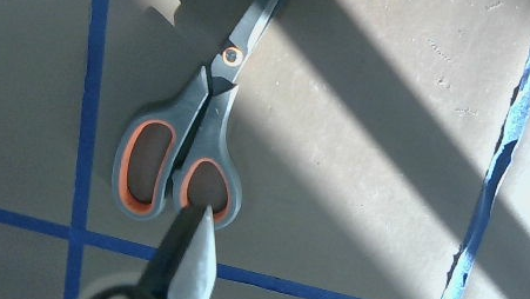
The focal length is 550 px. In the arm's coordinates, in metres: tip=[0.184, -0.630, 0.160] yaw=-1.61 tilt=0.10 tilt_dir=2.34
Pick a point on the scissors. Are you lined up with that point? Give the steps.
Scissors: pixel (175, 140)
Spot straight below the gripper: (383, 76)
Error right in the picture ≈ -0.115 m
Error up in the picture ≈ -0.034 m
Picture right, in the arm's axes = (cos(yaw), sin(yaw)) = (cos(-1.61), sin(-1.61)) = (-0.039, -0.999)
Picture up, in the arm's axes = (-sin(yaw), cos(yaw)) = (0.999, -0.039)
Move = error right * picture right + error up * picture up = -0.115 * (-0.039, -0.999) + (-0.034) * (0.999, -0.039) = (-0.029, 0.116) m
Target = tip + move = (0.184, -0.630) + (-0.029, 0.116) = (0.155, -0.514) m
Length of the move = sqrt((-0.029)^2 + 0.116^2) = 0.120 m
Lined up (within 0.02 m)? 0.120 >= 0.02, so no
